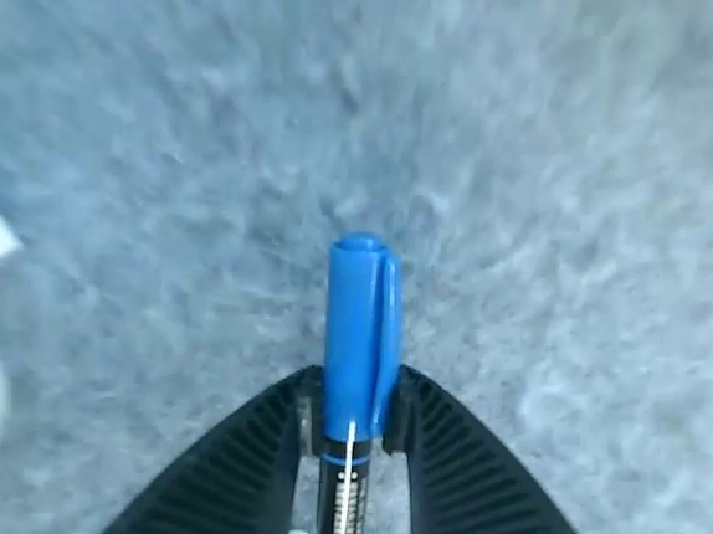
- What's the distance to the spot at (355, 20) from the camera position?
- 117mm
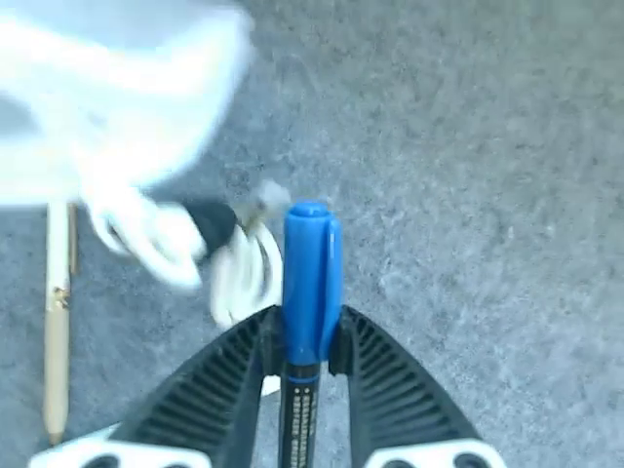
- What's the distance to the blue marker seen at (310, 274) from the camera position?
- 116mm
